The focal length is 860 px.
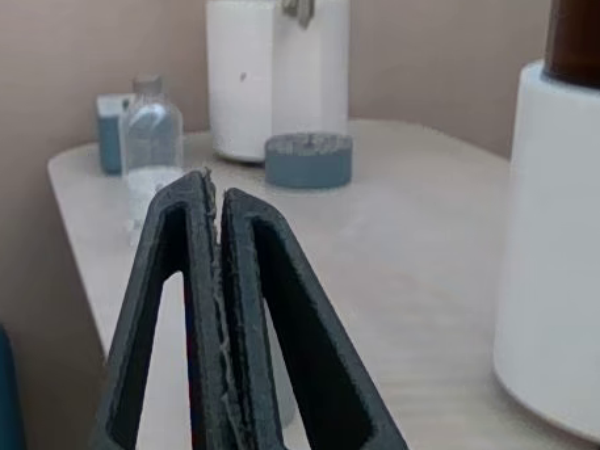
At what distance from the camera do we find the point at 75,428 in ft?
5.30

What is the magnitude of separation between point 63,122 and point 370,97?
22.34 inches

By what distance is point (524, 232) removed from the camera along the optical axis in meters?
0.61

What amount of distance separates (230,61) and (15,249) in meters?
0.54

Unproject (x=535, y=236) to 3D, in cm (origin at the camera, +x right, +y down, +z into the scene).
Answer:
(14.9, 0.8, 60.2)

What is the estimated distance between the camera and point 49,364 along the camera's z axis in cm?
156.1

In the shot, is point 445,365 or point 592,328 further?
point 445,365

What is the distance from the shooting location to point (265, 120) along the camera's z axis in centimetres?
124.8

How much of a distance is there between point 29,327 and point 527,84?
45.77 inches

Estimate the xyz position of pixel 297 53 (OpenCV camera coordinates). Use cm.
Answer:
(-0.9, -23.8, 121.4)

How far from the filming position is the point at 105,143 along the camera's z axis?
123.8 cm

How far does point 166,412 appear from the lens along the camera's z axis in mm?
602

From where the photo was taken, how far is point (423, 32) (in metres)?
1.63

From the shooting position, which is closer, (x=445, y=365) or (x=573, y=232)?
(x=573, y=232)

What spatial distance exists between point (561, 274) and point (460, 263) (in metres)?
0.35

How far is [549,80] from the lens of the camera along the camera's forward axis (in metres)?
0.60

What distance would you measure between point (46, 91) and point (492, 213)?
2.467 feet

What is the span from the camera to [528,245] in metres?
0.61

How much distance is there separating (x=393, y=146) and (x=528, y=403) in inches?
31.43

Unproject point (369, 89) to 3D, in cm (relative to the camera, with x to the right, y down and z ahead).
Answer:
(11.8, -24.7, 162.7)
